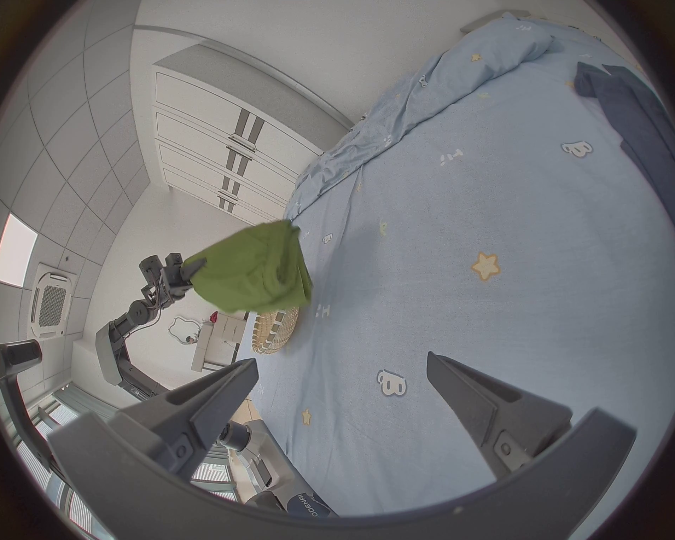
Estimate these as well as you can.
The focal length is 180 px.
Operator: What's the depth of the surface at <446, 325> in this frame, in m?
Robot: 0.203 meters
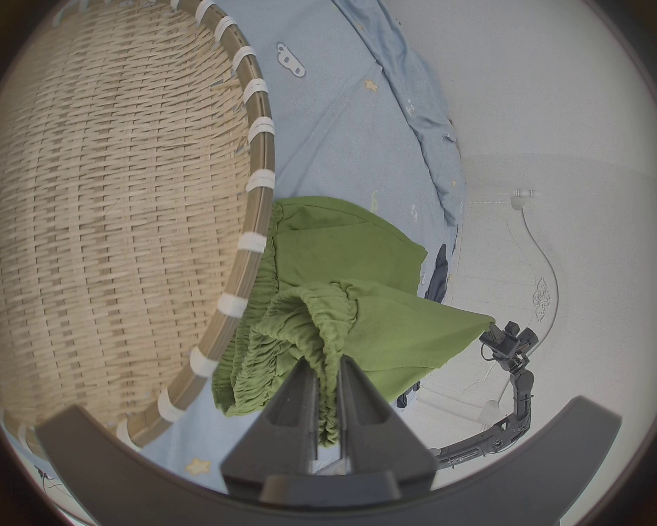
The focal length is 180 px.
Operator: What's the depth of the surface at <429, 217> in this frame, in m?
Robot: 0.534 meters
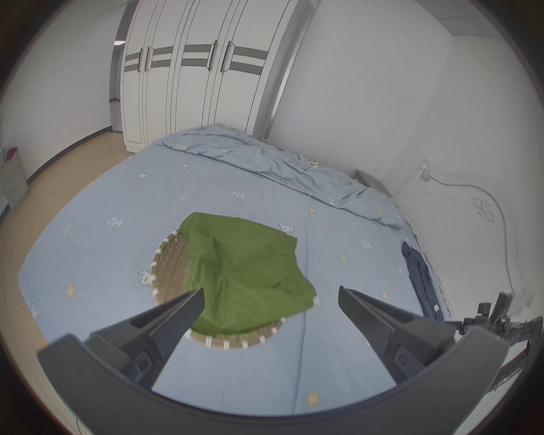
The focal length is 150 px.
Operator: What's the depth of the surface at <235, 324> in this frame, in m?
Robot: 0.204 meters
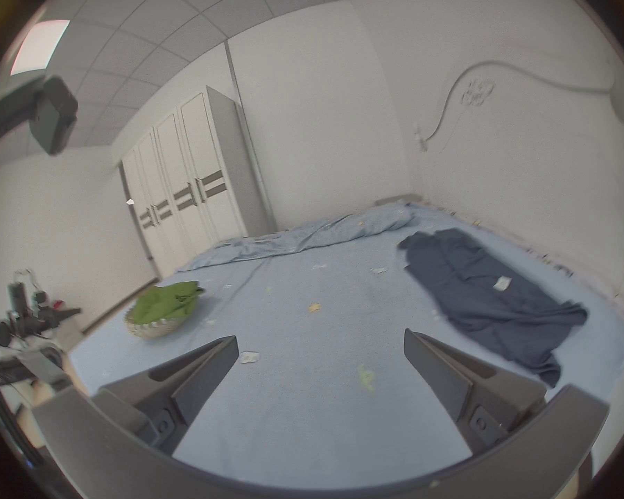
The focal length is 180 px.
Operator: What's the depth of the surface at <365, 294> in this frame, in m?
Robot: 0.450 meters
